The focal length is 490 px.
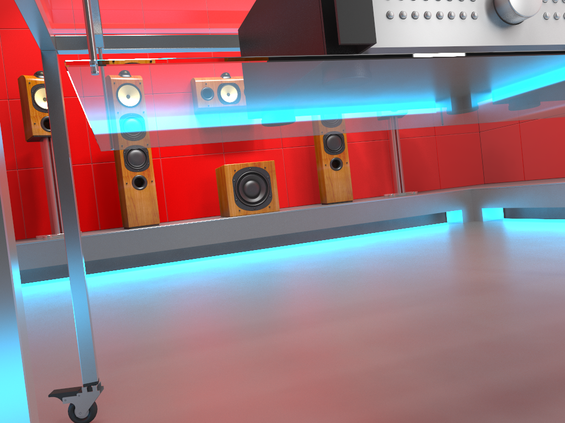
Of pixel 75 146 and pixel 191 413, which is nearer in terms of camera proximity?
pixel 191 413

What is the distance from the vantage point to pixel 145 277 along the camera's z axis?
263 cm

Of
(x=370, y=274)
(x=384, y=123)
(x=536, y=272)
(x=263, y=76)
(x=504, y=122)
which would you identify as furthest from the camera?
(x=504, y=122)

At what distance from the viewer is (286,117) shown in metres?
0.71

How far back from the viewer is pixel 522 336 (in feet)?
3.48

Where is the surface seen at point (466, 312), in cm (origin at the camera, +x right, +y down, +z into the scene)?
(49, 27, 129)

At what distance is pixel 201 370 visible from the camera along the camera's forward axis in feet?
3.52

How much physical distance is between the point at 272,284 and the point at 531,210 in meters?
2.31

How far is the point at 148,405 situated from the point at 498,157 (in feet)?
14.2

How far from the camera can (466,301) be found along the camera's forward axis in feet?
4.60

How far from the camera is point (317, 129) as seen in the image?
2.96 feet

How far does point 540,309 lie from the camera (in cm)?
125

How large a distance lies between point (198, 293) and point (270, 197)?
1729 millimetres

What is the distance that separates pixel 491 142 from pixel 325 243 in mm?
2239

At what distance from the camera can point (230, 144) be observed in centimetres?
396

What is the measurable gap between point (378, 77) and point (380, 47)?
0.04 metres

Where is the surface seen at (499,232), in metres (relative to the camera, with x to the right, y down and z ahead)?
(1.28, 0.12, 2.88)

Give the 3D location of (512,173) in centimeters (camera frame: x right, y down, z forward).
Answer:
(205, -34, 437)

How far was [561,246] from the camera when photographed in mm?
2156

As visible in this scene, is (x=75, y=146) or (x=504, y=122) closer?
(x=75, y=146)

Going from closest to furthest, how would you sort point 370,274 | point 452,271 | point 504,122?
point 452,271, point 370,274, point 504,122

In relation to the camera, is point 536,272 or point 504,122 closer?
point 536,272

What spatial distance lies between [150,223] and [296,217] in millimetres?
972
